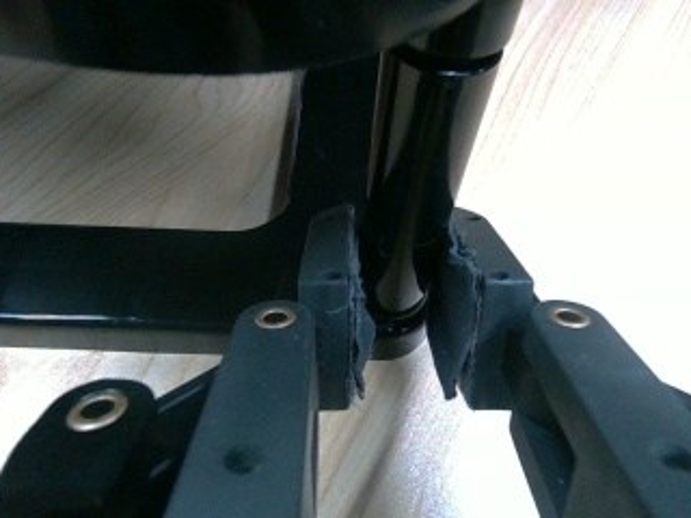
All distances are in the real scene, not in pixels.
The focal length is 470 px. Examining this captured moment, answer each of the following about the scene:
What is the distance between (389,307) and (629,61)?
174 millimetres

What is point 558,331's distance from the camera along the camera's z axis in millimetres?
68

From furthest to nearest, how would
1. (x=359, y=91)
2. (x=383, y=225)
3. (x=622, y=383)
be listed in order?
1. (x=359, y=91)
2. (x=383, y=225)
3. (x=622, y=383)

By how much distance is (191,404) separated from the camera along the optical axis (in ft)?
0.217

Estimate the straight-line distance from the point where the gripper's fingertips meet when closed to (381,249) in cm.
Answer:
2.3

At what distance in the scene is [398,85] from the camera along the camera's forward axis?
0.067m

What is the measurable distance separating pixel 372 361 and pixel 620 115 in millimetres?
141

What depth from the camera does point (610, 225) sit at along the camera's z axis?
14.4 centimetres

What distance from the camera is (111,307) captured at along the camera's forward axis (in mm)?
103

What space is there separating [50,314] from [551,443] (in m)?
0.100

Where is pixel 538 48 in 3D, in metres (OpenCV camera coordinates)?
(0.083, -0.090, 0.196)

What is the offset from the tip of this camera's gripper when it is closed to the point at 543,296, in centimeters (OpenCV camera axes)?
(4.1, 0.9, 1.7)

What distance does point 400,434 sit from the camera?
10.7 cm

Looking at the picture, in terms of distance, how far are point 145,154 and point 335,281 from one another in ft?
0.354

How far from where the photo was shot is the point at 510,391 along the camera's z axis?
0.079m

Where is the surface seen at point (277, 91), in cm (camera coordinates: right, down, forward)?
(-2.5, -6.2, 17.4)

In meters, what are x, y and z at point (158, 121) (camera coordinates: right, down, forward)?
(-0.064, -0.047, 0.163)

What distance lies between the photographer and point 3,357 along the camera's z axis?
0.366 feet

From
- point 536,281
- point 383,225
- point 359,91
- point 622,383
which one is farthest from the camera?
point 359,91

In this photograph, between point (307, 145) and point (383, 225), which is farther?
point (307, 145)

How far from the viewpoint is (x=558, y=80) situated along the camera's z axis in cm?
18.4

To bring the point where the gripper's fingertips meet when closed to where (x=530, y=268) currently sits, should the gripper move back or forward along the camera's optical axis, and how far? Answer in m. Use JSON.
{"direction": "forward", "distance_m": 0.023}

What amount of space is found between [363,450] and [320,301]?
4.7 cm

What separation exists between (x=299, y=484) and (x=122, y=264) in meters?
0.081

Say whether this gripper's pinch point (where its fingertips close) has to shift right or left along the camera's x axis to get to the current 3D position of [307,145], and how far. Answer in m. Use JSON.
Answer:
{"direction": "left", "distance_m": 0.026}

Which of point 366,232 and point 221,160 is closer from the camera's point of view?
point 366,232
